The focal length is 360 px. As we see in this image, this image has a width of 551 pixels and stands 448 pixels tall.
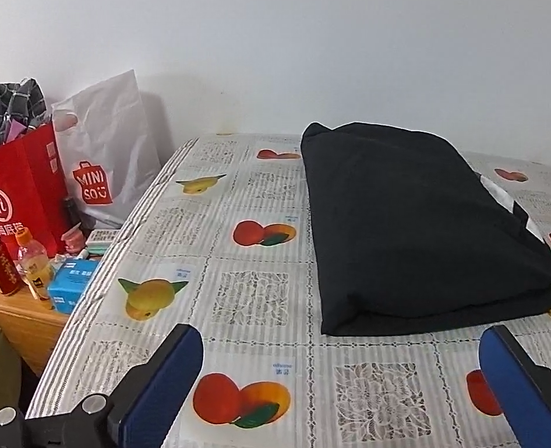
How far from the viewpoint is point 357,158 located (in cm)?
48.6

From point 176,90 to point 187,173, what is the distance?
0.747ft

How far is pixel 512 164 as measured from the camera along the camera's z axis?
2.194ft

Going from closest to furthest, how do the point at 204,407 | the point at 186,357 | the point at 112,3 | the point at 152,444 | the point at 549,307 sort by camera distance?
the point at 152,444, the point at 186,357, the point at 204,407, the point at 549,307, the point at 112,3

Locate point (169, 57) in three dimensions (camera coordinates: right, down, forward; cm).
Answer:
(-23.1, -33.7, 66.4)

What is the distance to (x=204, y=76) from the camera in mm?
683

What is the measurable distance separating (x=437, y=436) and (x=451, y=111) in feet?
2.118

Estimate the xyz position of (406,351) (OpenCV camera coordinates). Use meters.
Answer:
(0.119, 0.120, 0.304)

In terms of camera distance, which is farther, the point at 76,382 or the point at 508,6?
the point at 508,6

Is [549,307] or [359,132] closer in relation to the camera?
[549,307]

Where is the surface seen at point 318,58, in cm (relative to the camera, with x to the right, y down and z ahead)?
(7.3, -32.1, 64.4)

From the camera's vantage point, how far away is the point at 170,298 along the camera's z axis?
1.218 ft

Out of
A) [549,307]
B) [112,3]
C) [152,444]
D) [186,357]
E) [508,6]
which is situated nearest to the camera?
[152,444]

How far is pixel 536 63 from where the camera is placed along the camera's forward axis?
566 mm

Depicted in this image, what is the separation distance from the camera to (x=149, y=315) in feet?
1.150

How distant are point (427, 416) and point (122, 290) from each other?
33.5 cm

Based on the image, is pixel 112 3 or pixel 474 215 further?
pixel 112 3

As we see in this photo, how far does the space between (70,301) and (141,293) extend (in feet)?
0.883

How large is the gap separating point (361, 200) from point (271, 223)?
0.439ft

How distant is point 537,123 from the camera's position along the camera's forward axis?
2.096ft

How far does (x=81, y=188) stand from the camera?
0.693 metres

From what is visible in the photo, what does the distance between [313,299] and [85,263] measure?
17.37 inches

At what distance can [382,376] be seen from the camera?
28.4 cm
